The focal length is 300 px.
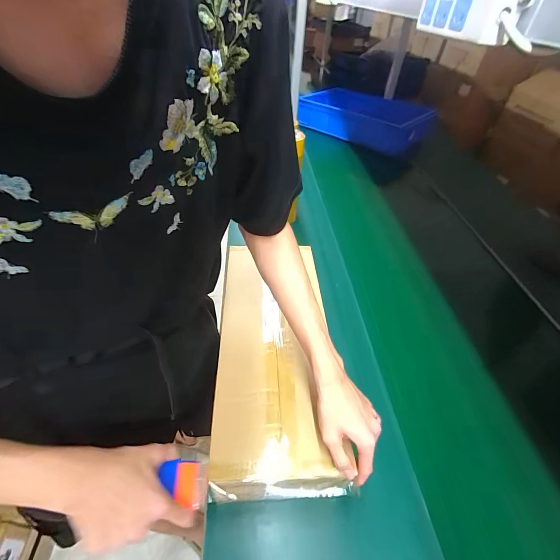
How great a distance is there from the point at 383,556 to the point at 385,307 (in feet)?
1.689

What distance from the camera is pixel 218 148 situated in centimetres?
28.5

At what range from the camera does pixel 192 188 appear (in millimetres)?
289

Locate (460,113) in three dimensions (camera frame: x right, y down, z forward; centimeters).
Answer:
(108.5, -100.2, 182.8)

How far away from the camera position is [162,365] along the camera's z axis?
0.372 m

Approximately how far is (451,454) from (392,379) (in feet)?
0.515

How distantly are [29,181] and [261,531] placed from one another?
537 mm

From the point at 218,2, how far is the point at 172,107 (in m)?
0.082

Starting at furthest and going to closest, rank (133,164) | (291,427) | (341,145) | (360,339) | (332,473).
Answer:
1. (341,145)
2. (360,339)
3. (291,427)
4. (332,473)
5. (133,164)

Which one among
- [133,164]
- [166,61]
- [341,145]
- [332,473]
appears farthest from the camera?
[341,145]

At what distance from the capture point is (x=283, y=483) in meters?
0.384

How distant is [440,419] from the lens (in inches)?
23.12

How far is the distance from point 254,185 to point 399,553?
55.9 cm

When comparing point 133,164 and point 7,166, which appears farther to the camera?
point 133,164

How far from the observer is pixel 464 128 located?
183.8 cm

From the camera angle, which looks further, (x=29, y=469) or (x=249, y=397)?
(x=249, y=397)

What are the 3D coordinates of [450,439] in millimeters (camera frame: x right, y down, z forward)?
(320, 299, 561)

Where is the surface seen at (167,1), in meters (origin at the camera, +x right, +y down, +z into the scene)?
(-0.071, -0.175, 0.190)

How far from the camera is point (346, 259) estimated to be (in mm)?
908

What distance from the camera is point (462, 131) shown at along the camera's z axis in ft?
6.050

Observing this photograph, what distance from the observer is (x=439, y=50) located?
77.43 inches

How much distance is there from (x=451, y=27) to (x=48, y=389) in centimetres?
64.0

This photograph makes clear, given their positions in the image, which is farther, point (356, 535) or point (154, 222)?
point (356, 535)
